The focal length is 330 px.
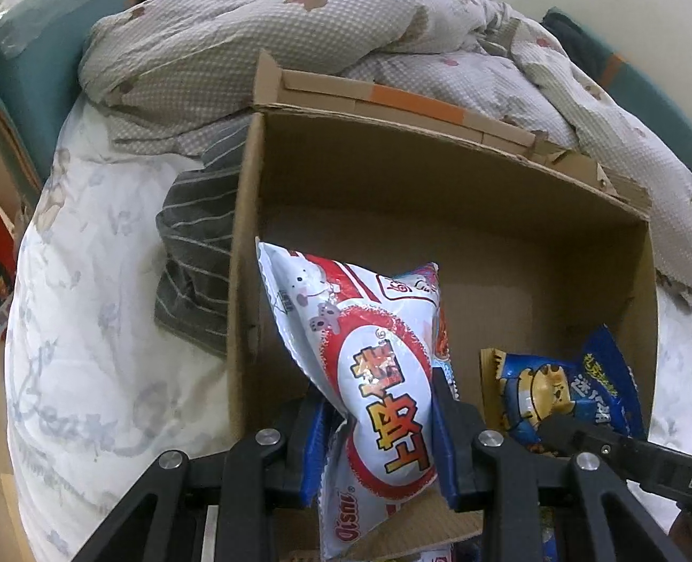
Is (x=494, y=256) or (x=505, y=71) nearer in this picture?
(x=494, y=256)

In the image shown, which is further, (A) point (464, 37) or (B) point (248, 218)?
(A) point (464, 37)

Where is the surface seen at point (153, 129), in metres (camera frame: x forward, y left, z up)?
(0.297, 0.221, 0.171)

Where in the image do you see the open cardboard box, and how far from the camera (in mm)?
(482, 206), 196 mm

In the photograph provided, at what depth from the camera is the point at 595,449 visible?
0.107m

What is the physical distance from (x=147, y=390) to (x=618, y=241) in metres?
0.382

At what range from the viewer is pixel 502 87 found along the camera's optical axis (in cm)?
37.9

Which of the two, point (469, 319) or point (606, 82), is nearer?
point (469, 319)

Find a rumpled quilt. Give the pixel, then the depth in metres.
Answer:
[322, 18], 0.248 metres

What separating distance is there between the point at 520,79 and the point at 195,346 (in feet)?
1.845

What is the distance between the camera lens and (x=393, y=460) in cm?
8.7

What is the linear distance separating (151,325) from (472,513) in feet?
0.797

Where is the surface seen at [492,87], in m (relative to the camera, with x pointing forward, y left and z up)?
(0.380, -0.202, 0.283)

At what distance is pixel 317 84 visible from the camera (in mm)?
258

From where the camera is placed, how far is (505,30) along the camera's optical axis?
47.0 cm

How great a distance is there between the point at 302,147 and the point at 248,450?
0.396 feet

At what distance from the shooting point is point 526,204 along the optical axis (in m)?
0.185

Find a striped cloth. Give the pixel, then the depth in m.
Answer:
(194, 255), 0.198 m

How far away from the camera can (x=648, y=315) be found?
0.170 meters

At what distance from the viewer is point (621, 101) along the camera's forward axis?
2.279 ft
